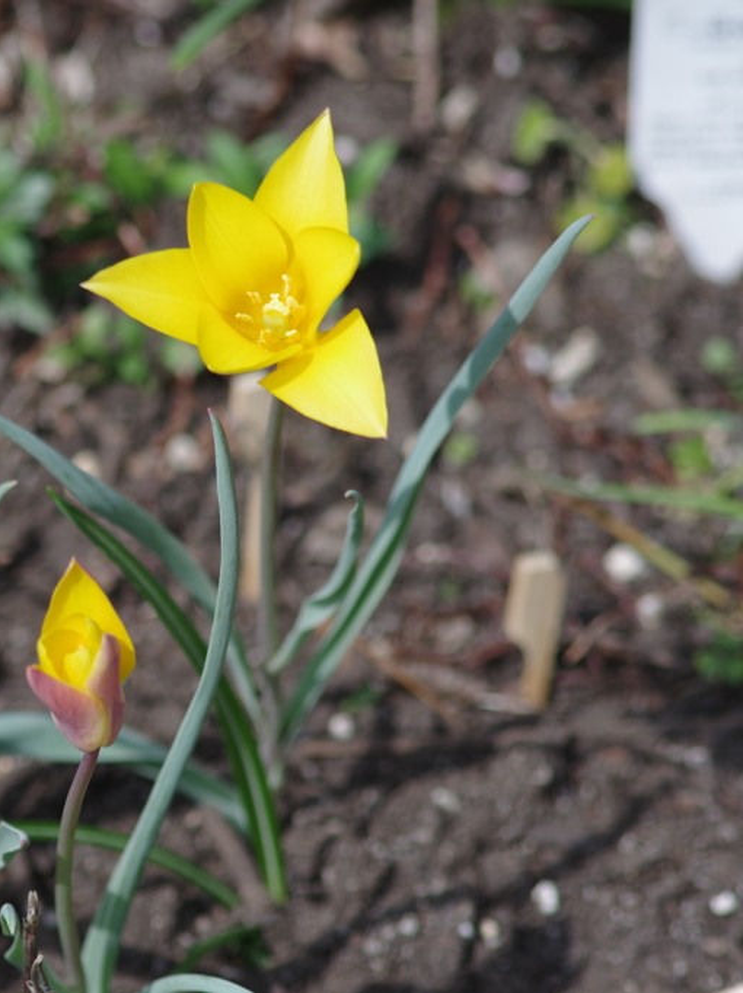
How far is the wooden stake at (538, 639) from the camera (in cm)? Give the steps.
Endpoints: (548, 550), (524, 702)
Actual size: about 3.4 cm
Size in the image = sqrt((548 - 524)^2 + (702 - 550)^2) = 154 px
Focal length: about 5810 px
Distance from the camera = focal length * actual size / size in the image = 5810 * 3.4 / 154 = 128.3 cm
